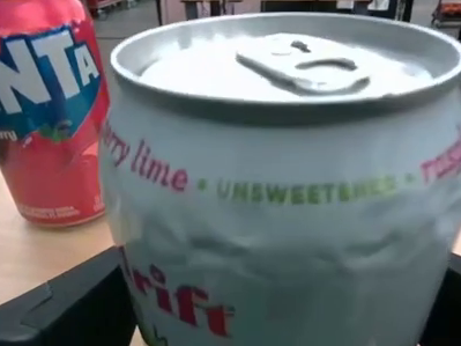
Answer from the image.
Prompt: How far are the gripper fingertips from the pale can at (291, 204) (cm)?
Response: 6.2 centimetres

